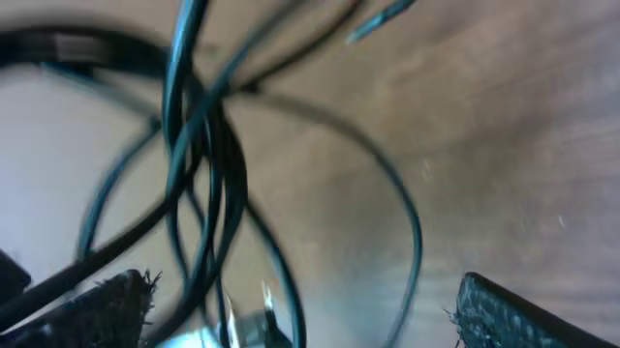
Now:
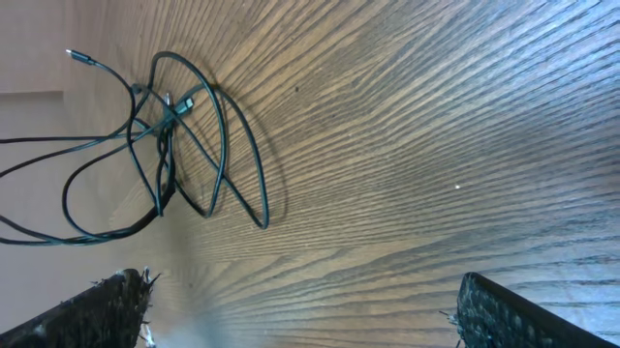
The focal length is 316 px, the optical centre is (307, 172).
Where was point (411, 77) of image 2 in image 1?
out of view
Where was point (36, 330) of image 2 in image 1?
on the gripper
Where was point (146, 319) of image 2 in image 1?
[271, 285]
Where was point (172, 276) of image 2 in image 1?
[326, 254]
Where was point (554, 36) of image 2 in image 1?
out of view
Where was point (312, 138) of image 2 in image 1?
out of view
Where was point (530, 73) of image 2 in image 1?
out of view
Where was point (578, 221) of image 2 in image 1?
out of view
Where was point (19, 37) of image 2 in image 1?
out of view
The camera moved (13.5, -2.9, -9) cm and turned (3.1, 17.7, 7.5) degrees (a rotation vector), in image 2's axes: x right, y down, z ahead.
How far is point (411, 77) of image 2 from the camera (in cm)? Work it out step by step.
In image 1: out of view, so can't triangulate
Depth by eye ≈ 14.6 cm
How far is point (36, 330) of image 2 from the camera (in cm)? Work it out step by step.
In image 1: it moves with the camera, so can't triangulate
Depth by eye ≈ 6.0 cm
